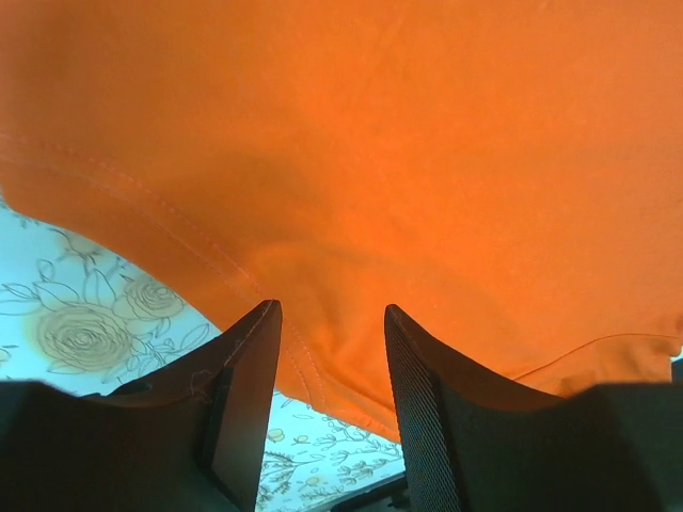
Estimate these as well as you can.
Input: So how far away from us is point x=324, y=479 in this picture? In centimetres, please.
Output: 31 centimeters
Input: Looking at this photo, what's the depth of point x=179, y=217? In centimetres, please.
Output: 17 centimeters
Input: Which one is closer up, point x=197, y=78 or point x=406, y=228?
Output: point x=197, y=78
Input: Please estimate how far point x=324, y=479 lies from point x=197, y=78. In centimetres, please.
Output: 28 centimeters
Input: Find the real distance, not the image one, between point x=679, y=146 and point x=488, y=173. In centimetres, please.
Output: 10 centimeters
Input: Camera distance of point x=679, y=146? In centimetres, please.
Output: 21 centimeters
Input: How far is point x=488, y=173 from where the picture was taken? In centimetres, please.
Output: 19 centimeters
